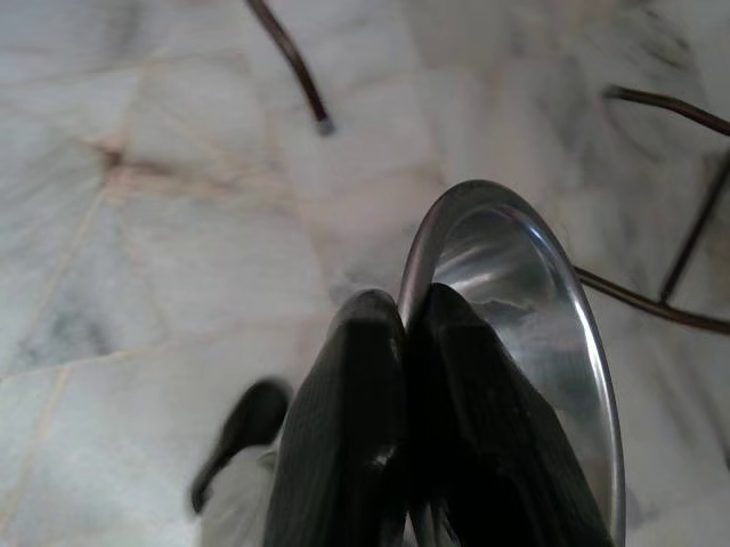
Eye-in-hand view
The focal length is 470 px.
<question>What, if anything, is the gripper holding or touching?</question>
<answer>It is gripping the rim of a shiny metal bowl.</answer>
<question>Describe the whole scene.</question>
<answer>A black two-fingered gripper holds a shiny metal bowl by its rim above a pale, marble-like tiled floor. Thin brown metal legs or bars stand on the floor, and a dark shoe and a light grey trouser leg show near the bottom. The image is somewhat blurry.</answer>
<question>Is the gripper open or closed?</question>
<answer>The gripper is closed, with its two fingers pinched together.</answer>
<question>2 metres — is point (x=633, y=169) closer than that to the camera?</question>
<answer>yes</answer>
